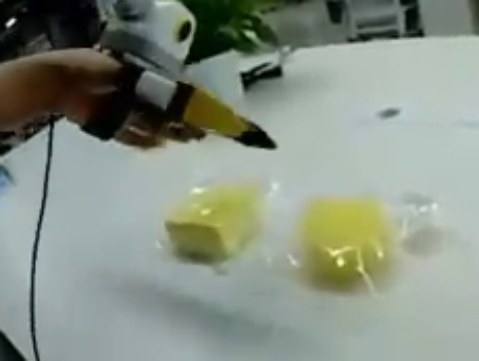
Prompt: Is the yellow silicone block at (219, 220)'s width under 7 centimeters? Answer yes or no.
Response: no

